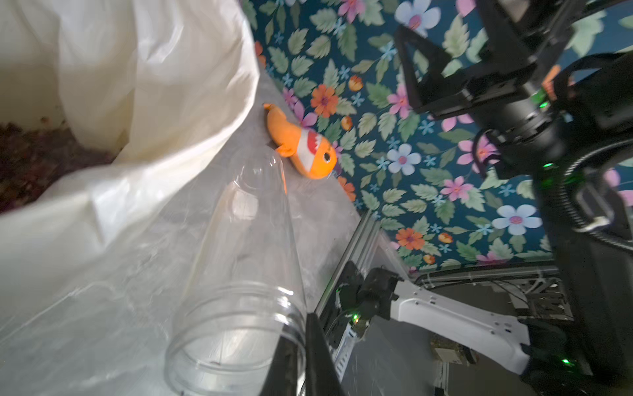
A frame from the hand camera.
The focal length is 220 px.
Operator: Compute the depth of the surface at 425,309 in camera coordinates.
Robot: 15.3 inches.
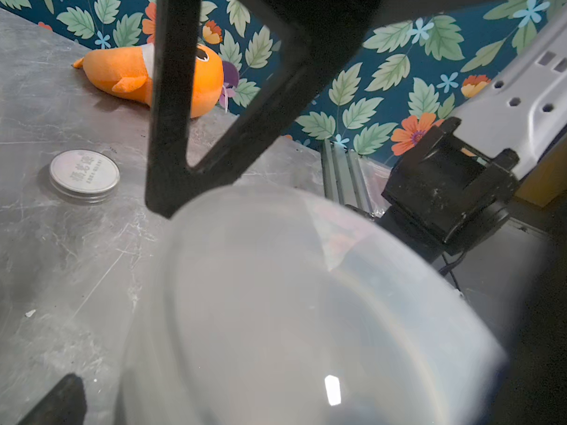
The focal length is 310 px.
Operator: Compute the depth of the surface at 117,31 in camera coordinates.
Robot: 21.1 inches.
